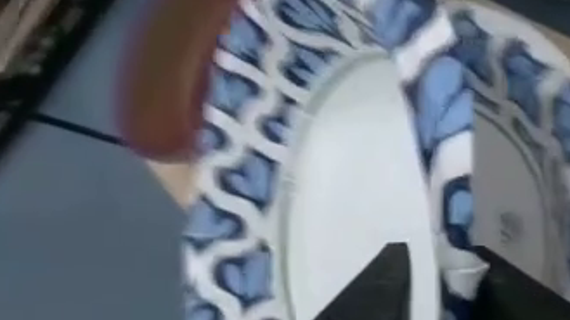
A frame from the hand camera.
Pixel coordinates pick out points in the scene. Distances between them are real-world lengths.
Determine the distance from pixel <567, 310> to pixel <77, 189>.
57.6 centimetres

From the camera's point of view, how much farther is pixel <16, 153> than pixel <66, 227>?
12.0 centimetres

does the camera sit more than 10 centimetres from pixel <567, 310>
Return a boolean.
false

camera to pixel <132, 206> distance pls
51.8 centimetres

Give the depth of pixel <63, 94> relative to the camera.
66.5 centimetres

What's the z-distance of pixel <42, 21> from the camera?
64.0 centimetres

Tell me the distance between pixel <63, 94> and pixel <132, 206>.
21.5 centimetres

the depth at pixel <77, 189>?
59.4 centimetres

